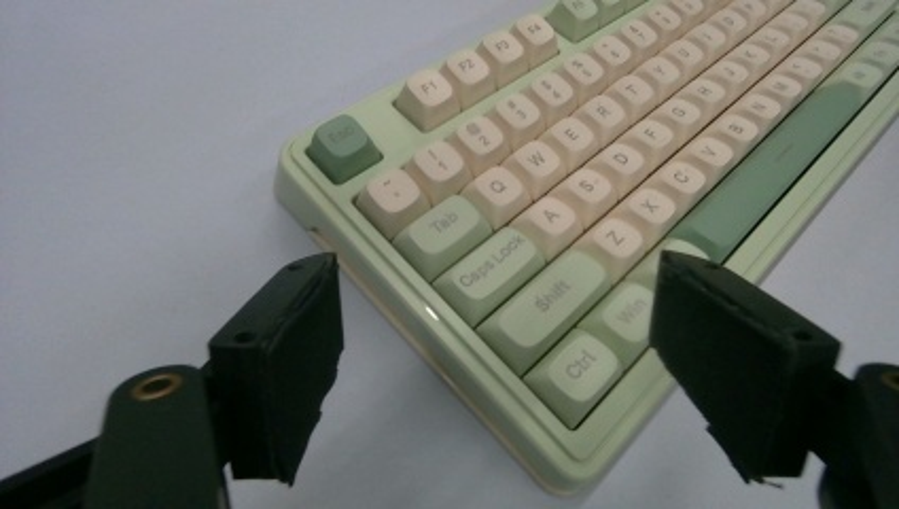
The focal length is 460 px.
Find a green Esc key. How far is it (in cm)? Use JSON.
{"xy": [344, 153], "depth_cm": 14.8}
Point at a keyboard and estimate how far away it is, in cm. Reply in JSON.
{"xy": [639, 128], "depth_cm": 17.0}
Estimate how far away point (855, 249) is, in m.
0.180
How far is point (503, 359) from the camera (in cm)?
12.7
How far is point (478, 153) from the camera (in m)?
0.155
